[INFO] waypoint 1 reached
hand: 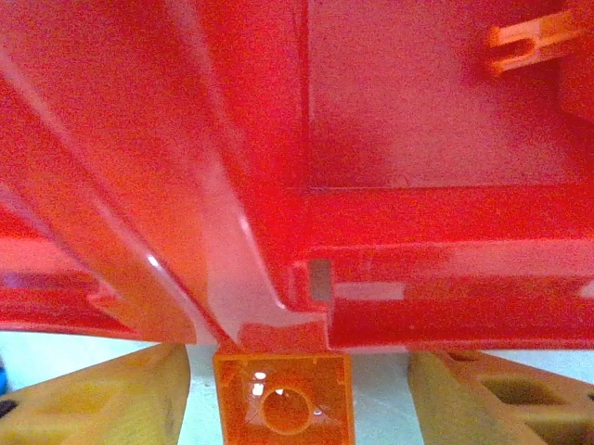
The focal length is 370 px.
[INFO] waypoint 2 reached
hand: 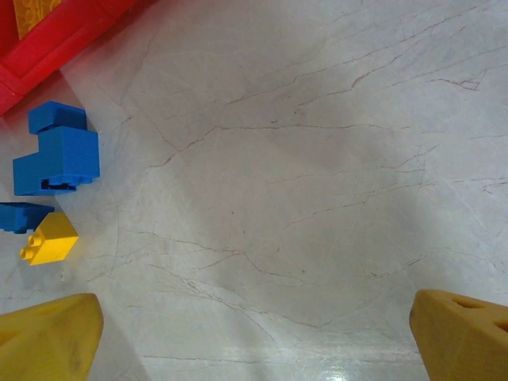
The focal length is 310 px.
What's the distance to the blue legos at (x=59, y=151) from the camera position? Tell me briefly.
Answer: Somewhere near 23.8 centimeters.
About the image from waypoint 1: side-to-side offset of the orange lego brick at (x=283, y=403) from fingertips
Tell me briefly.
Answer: Roughly 0.4 centimeters to the left for the orange lego brick at (x=283, y=403).
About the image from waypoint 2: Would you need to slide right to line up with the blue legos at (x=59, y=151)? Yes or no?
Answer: No
